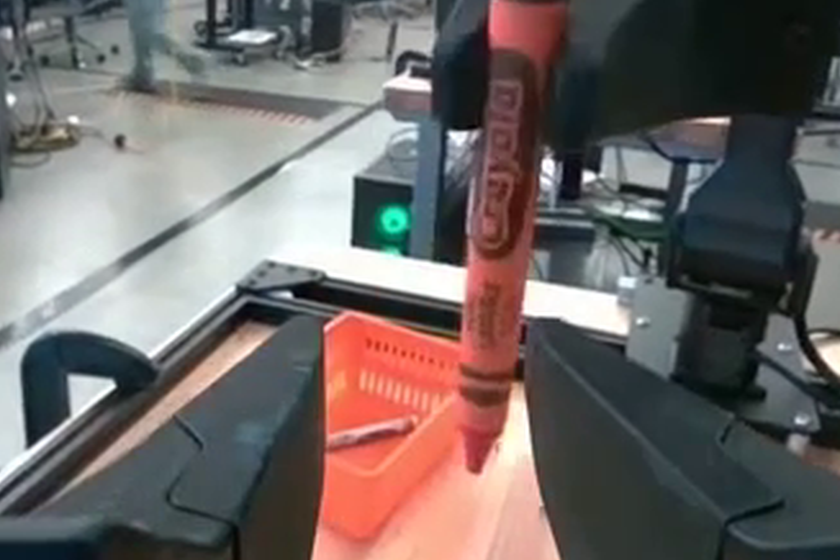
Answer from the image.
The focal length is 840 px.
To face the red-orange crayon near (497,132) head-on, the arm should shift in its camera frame up.
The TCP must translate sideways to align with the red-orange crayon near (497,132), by 7 millimetres to the right.
